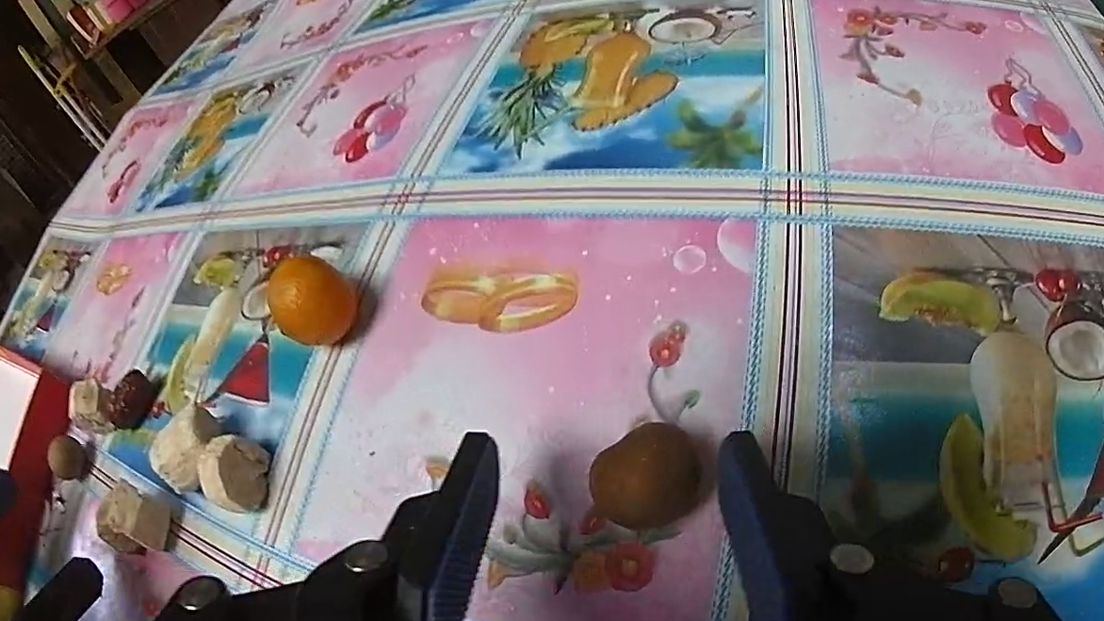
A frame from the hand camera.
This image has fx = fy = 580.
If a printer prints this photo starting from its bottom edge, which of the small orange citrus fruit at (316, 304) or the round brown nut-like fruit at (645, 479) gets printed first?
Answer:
the round brown nut-like fruit
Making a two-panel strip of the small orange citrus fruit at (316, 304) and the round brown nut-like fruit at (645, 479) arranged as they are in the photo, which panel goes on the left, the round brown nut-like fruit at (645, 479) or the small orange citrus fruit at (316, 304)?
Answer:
the small orange citrus fruit
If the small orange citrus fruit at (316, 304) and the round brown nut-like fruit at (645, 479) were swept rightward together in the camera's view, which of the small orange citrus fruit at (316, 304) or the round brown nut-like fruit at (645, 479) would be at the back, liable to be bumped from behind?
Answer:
the small orange citrus fruit
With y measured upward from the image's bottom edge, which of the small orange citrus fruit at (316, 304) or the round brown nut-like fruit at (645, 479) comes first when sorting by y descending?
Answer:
the small orange citrus fruit
